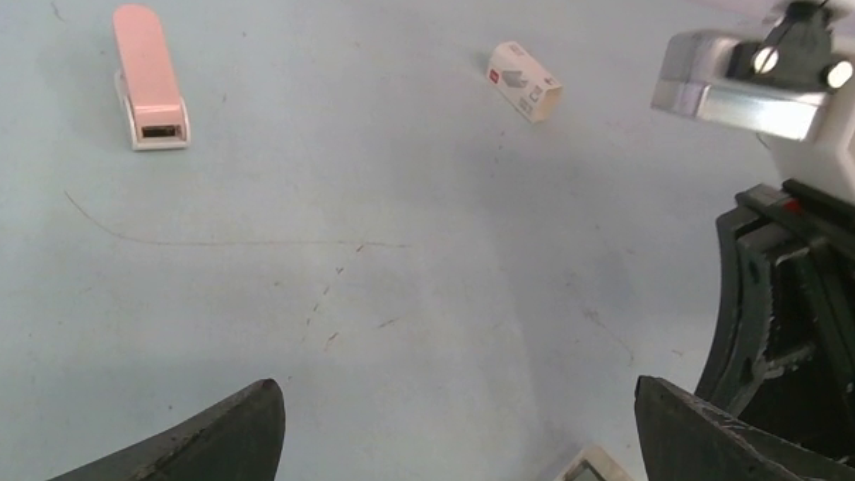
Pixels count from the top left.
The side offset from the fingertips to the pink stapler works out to 15.2 cm to the left.
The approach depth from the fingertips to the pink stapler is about 19.2 cm.
